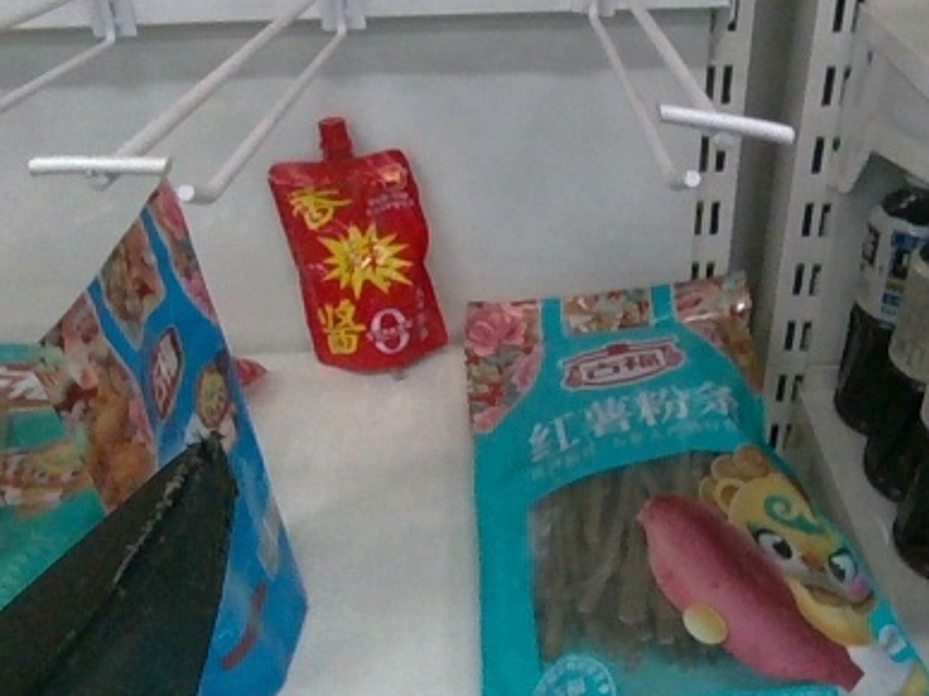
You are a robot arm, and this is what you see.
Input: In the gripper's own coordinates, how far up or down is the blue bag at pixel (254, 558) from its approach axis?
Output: 27.1 cm down.
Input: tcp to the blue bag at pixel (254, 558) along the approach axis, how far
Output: 23.8 cm.
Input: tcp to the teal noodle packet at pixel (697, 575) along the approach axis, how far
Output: 23.5 cm.
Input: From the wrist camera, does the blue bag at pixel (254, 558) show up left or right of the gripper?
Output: Left.
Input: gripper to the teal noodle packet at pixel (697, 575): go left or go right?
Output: Right.
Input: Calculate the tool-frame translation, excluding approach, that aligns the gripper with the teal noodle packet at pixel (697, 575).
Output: 6.8 cm right, 28.0 cm down.
